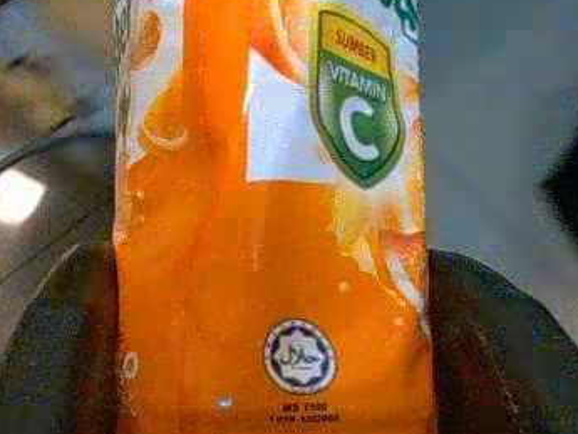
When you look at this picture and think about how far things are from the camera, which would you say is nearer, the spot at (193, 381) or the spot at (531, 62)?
I'd say the spot at (193, 381).
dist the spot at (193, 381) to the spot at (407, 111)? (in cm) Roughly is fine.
About 4 cm, straight-line.
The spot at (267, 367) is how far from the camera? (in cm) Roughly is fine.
About 7 cm.
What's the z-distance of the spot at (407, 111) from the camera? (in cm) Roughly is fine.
I'd estimate 9 cm.
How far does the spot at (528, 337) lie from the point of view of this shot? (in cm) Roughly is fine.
That's 7 cm.
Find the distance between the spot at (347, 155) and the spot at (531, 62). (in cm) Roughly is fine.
About 87 cm.
